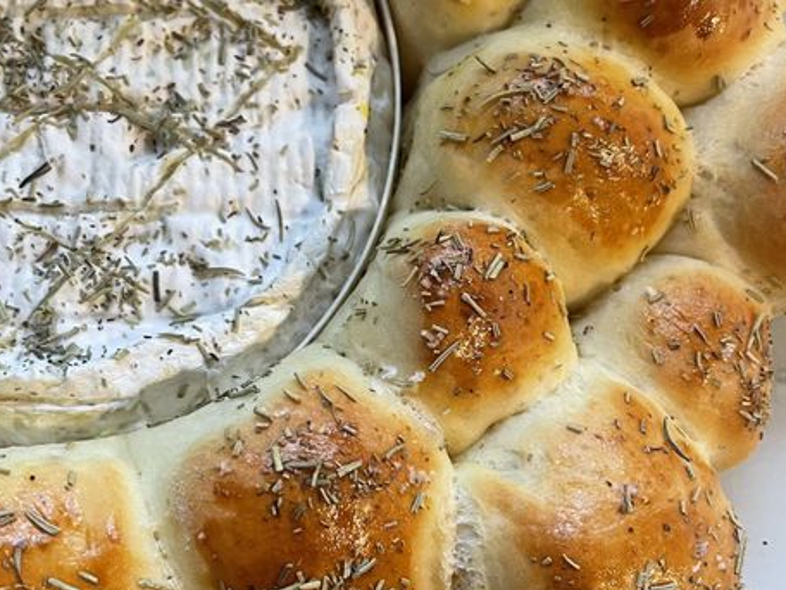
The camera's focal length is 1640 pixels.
Q1. Can you tell how far the golden brown bread roll near <554, 152> is from the camera (centimeters)?
A1. approximately 25cm

Q2. I'd like the real length of the golden brown bread roll near <554, 152>, please. [centimeters]
A2. approximately 4cm

